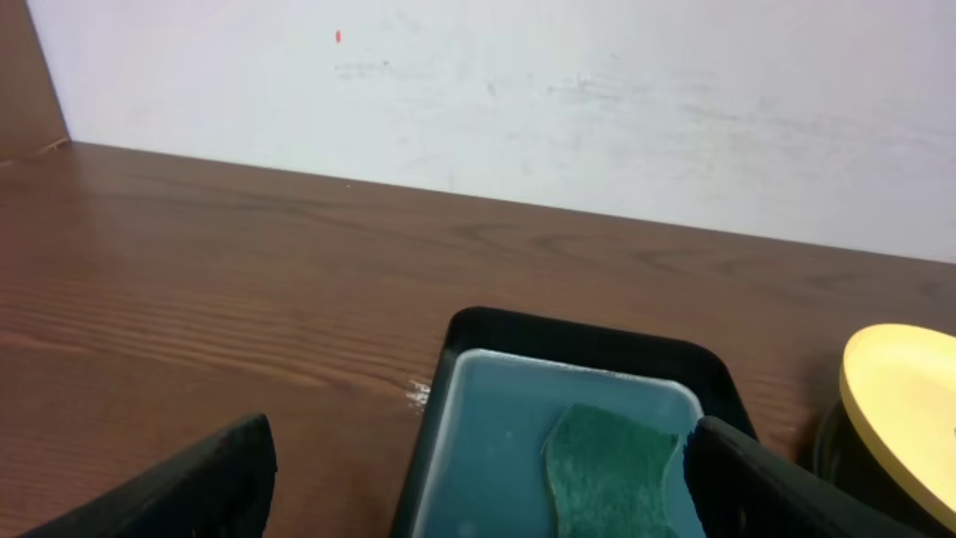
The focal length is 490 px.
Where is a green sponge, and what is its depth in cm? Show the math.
Pixel: (608, 455)
Edge pixels: (547, 471), (665, 471)
Span in pixels = 665 - 547 = 118 px
Physical span ~ 6.3 cm
Depth = focal length * physical span / span in pixels = 490 * 6.3 / 118 = 26.2 cm
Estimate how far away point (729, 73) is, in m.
0.530
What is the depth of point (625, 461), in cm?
26.0
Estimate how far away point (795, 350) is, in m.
0.421
